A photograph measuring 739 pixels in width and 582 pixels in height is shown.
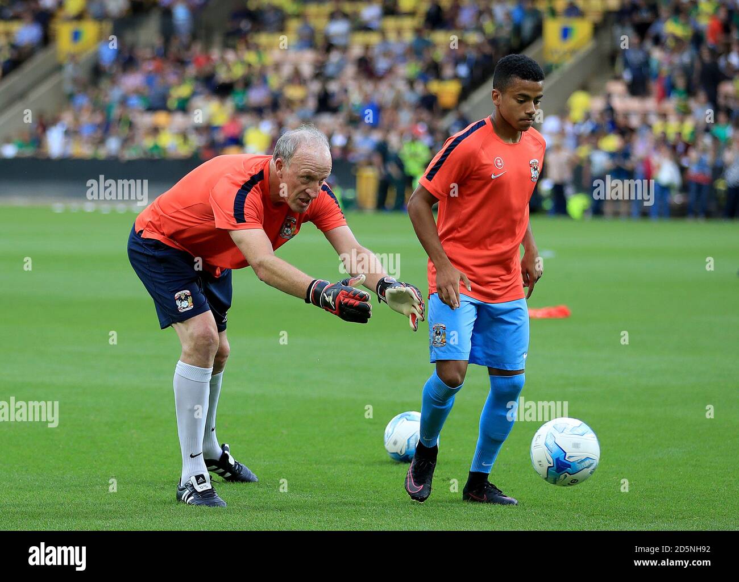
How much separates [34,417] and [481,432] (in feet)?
11.6

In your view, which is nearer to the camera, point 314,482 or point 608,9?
point 314,482

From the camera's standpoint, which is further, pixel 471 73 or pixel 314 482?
pixel 471 73

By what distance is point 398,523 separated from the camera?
5.87m

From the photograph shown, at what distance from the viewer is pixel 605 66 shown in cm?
3828

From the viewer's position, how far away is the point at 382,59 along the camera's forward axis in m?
38.9

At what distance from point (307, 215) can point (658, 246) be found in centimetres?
1842

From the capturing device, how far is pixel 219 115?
3894cm

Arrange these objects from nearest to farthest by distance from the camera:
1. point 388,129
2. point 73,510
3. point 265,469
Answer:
1. point 73,510
2. point 265,469
3. point 388,129

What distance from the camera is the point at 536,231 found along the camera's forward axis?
2725 cm

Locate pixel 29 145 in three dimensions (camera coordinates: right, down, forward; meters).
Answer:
(-11.11, -4.74, 40.00)

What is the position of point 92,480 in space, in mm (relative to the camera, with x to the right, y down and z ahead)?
(-1544, 1057, 6824)

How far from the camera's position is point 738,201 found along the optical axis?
1244 inches

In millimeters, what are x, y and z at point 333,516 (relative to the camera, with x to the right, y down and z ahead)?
(-174, 1104, 6000)

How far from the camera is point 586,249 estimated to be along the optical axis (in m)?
23.1

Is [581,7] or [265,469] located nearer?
[265,469]

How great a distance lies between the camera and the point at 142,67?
42312 mm

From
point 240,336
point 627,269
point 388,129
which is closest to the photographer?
point 240,336

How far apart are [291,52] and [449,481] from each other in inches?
1402

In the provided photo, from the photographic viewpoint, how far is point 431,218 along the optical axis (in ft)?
20.8

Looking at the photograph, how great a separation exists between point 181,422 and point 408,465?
1.53 meters

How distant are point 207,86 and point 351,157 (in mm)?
7996
